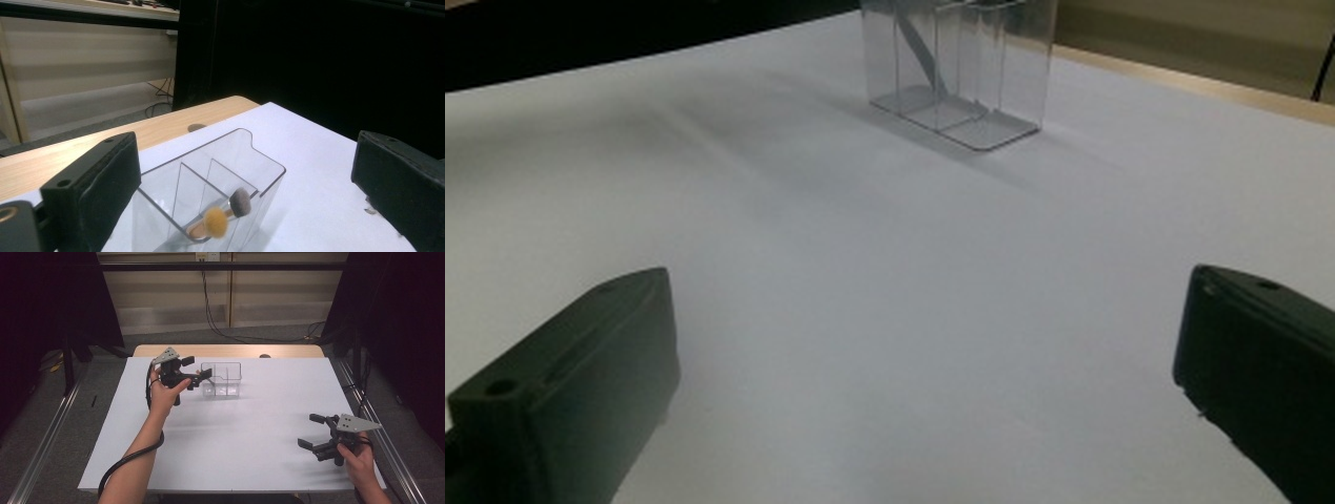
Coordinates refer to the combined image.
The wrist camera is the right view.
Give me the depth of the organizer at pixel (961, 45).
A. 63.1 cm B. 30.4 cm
B.
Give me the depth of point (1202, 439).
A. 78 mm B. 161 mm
B.
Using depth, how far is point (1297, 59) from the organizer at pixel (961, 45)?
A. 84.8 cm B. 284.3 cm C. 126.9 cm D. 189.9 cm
C.
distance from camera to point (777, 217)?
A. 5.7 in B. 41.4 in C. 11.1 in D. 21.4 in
C.
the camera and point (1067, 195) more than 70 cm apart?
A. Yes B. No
B.
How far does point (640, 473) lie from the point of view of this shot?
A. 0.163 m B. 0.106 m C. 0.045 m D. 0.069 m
A.
